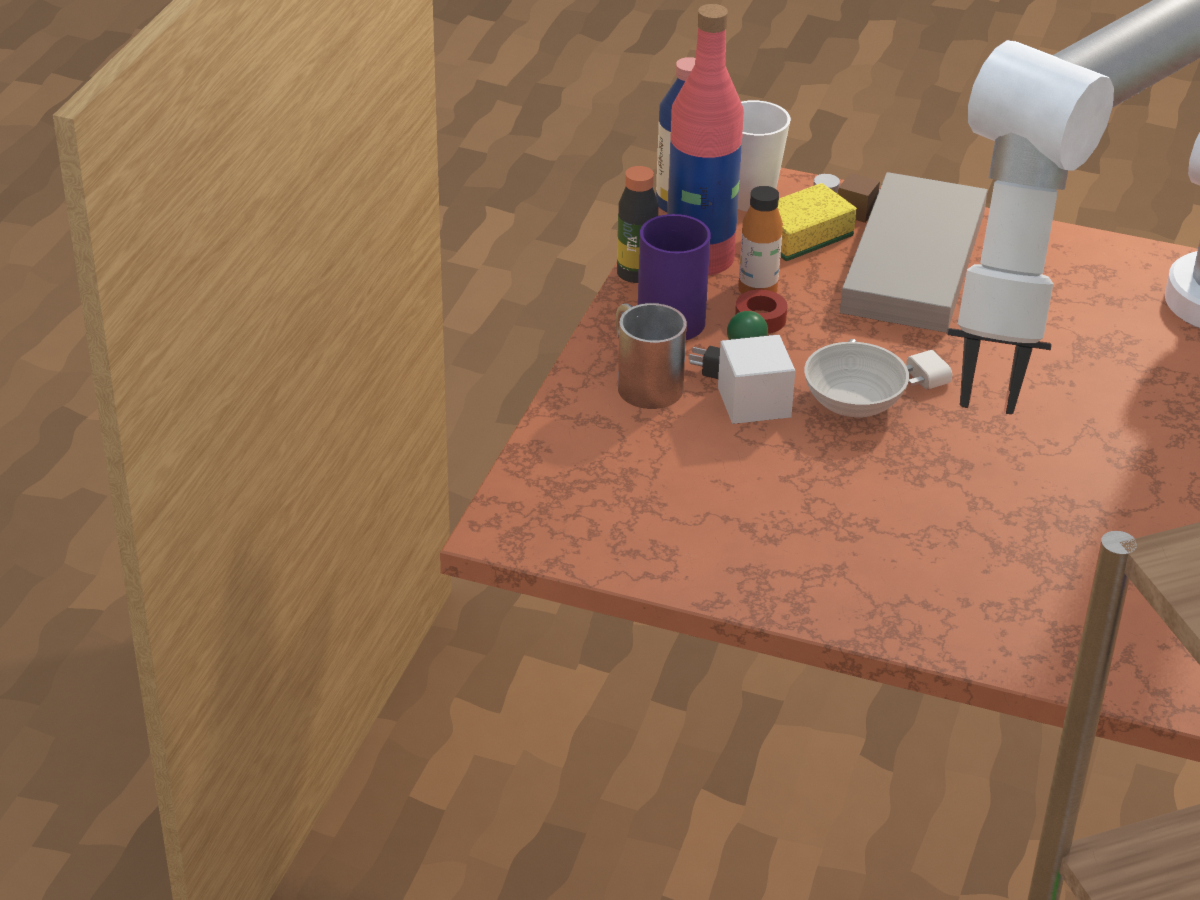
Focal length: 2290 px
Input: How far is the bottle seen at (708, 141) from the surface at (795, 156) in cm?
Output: about 189 cm
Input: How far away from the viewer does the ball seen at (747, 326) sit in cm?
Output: about 235 cm
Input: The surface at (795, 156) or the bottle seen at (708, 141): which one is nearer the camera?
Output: the bottle seen at (708, 141)
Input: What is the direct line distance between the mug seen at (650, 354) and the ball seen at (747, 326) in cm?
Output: about 14 cm
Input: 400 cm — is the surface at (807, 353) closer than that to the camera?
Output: yes
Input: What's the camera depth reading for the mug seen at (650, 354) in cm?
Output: about 226 cm
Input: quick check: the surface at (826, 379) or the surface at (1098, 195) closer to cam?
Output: the surface at (826, 379)
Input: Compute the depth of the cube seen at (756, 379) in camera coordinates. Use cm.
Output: about 226 cm
